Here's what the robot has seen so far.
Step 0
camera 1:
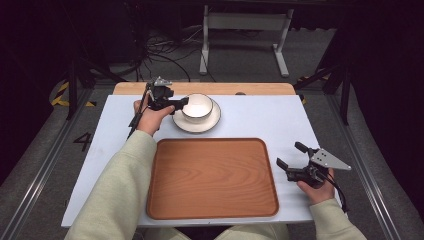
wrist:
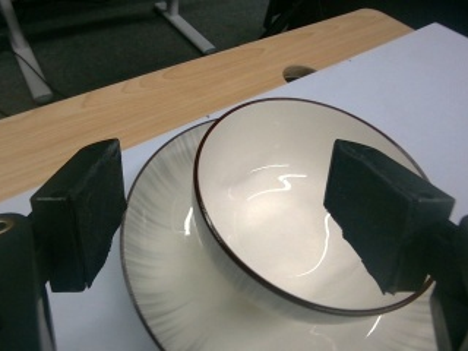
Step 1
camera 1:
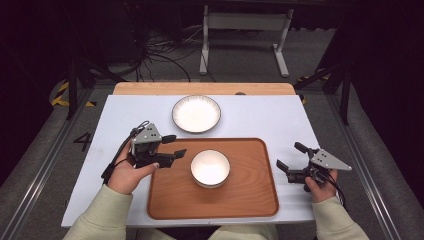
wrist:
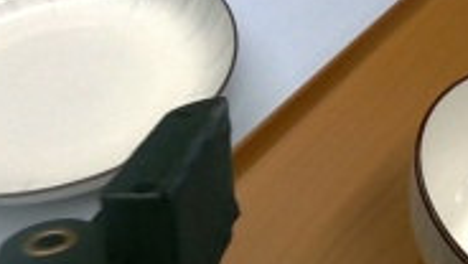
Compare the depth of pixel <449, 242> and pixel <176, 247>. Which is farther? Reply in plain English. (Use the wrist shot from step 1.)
Pixel <449, 242>, it's more distant.
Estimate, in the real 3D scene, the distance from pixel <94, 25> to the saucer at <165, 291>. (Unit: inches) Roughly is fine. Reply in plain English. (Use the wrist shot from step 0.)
My estimate is 68 inches.
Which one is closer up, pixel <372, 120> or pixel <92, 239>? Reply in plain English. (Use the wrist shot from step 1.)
Pixel <92, 239>.
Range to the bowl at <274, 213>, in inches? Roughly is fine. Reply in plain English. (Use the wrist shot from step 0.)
Roughly 8 inches.
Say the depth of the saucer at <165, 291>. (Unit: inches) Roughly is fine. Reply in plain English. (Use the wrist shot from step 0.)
Roughly 6 inches from the viewpoint.
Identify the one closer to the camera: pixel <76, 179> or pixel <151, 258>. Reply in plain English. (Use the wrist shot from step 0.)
Pixel <76, 179> is closer.
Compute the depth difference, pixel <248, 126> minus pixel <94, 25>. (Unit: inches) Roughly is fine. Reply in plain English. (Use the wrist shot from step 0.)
About -54 inches.
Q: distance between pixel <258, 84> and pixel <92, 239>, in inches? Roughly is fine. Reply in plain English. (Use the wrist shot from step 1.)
Somewhere around 9 inches.
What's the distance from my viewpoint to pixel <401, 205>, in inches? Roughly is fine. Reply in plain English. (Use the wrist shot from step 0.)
I'd say 3 inches.
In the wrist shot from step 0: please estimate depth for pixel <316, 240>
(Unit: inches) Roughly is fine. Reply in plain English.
8 inches or so.
